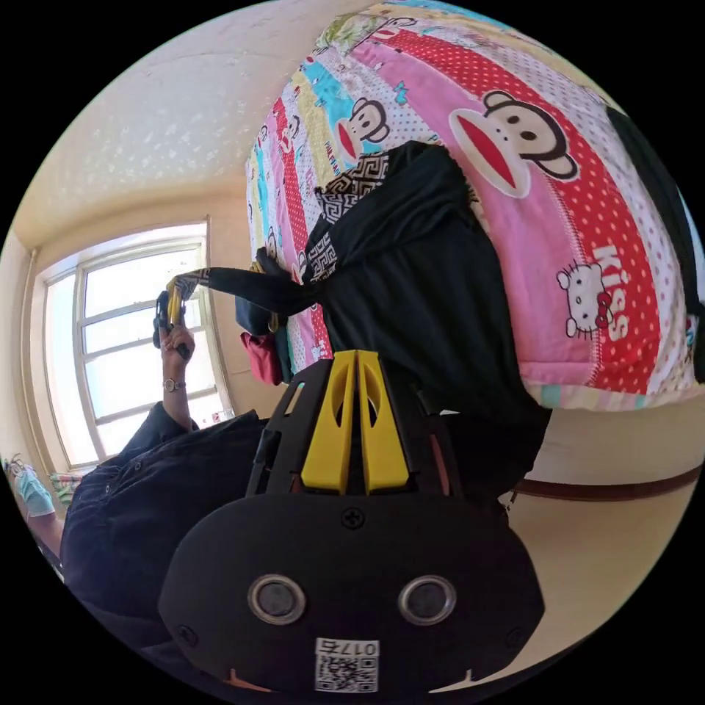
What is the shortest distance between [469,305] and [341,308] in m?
0.292

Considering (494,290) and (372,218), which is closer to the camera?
(494,290)

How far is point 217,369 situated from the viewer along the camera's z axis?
4.355ft

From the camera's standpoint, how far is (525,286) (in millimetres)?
183

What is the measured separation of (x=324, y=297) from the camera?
0.518 metres

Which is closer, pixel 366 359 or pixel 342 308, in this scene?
pixel 366 359

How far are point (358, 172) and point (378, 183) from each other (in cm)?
5.3

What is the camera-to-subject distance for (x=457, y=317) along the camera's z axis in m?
0.264

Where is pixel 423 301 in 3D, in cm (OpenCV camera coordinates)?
(11.3, -8.8, 30.1)

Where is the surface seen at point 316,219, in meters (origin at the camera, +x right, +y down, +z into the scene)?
(-0.095, -0.388, 0.496)

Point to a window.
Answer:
(124,352)

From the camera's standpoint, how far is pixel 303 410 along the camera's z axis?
0.082 m

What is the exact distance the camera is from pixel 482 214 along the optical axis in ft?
0.671

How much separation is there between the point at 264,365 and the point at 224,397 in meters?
0.773

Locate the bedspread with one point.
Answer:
(587, 242)

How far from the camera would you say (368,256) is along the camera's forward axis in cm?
37.0

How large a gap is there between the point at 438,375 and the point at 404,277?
170 millimetres

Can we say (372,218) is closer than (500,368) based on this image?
No

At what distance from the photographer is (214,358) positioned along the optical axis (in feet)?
4.355
